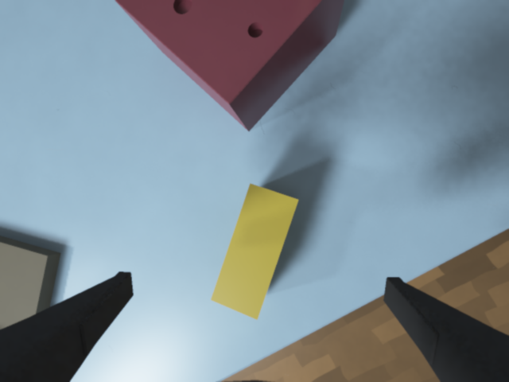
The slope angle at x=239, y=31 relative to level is 0°.
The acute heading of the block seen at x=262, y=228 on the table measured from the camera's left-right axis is 71°.
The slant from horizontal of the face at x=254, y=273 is 0°.
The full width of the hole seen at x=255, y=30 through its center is 7 millimeters.
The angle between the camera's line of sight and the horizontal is 81°.
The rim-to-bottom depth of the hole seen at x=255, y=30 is 5 millimeters.
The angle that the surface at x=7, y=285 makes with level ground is 0°.
